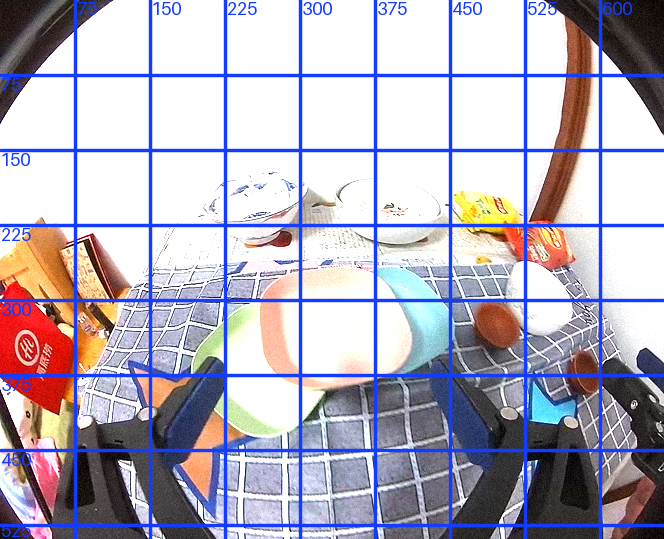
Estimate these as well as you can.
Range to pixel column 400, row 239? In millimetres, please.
Estimated at 387 mm.
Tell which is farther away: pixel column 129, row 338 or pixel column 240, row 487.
Pixel column 129, row 338 is farther.
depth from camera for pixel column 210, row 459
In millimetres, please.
Roughly 196 mm.
